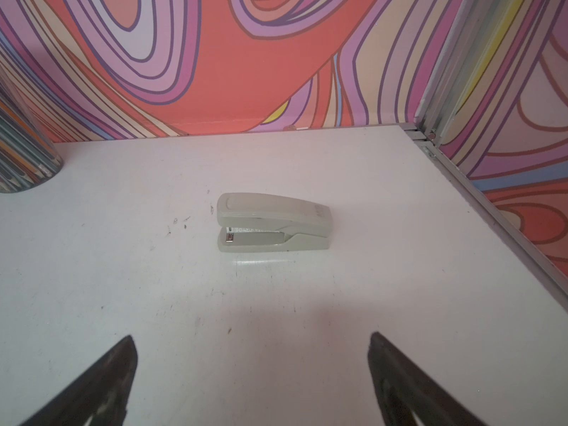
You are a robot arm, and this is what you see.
From where the picture was taken, the grey stapler at (273, 223) is about 214 mm away.
From the lens, the point at (525, 278) is about 235 mm away.
Between the point at (349, 147) and the point at (161, 224), the more distant from the lens is the point at (349, 147).
The distance between the camera and the point at (27, 331) comes out to 161 mm.
The camera is separated from the point at (195, 259) by 217 mm.
